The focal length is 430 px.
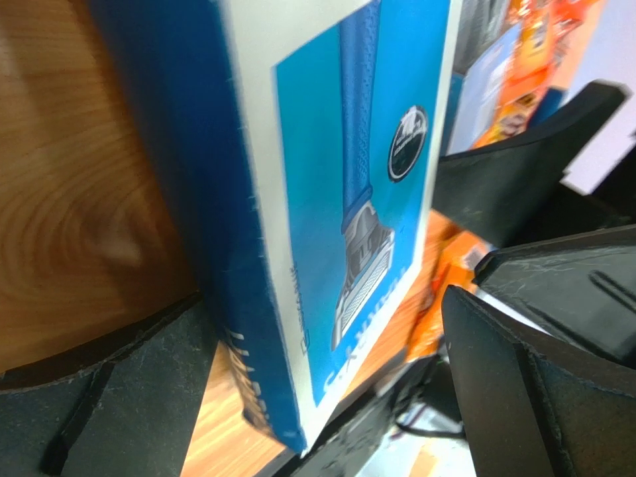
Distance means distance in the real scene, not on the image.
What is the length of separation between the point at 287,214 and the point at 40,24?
6.1 centimetres

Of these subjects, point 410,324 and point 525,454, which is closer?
point 525,454

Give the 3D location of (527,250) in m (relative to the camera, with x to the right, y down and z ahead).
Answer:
(0.066, 0.004, 0.133)

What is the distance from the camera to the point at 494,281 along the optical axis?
13.3cm

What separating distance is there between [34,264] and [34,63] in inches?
1.70

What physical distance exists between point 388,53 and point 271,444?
8.71 inches

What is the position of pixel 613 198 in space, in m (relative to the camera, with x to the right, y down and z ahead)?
(0.148, -0.020, 0.209)

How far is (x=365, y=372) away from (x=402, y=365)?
0.341ft

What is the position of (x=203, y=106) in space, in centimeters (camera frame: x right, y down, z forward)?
(-2.2, -2.5, 8.2)

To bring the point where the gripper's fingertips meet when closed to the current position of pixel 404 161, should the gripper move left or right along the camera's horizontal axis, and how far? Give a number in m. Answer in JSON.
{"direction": "right", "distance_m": 0.028}

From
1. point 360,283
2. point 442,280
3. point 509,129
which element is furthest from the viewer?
point 442,280

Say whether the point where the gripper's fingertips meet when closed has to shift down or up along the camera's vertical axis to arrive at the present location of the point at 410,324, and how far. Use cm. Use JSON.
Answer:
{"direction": "down", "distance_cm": 6.2}

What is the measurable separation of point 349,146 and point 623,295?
4.19 inches

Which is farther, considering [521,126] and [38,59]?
[521,126]

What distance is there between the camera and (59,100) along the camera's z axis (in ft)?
0.29

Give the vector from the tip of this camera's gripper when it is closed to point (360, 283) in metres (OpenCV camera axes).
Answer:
(0.013, -0.003, 0.015)

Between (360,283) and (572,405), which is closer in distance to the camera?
(572,405)

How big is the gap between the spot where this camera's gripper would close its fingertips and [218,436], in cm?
9.7

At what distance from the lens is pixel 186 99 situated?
3.24 inches

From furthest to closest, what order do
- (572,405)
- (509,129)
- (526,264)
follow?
1. (509,129)
2. (526,264)
3. (572,405)

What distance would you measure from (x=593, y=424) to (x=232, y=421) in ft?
0.56

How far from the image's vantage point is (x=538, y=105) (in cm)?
32.7

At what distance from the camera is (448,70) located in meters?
0.16

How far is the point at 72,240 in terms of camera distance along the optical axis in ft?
0.34

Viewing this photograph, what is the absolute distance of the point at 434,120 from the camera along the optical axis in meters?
0.17

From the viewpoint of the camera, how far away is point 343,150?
0.385 ft

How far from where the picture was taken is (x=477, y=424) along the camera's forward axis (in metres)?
0.11
